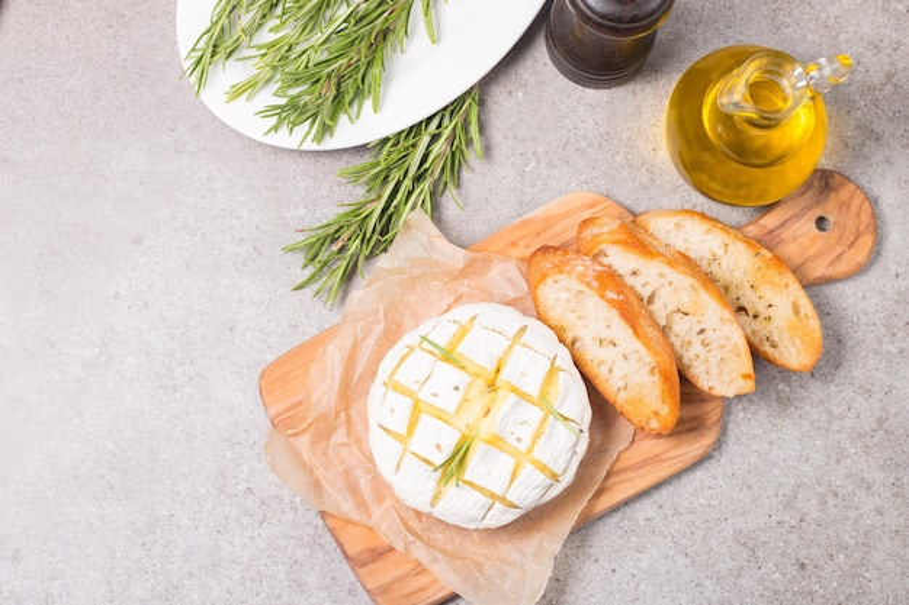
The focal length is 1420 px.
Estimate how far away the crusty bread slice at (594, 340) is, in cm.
72.1
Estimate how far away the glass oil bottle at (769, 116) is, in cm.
72.2
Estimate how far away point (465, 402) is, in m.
0.707
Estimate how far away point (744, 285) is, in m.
0.740
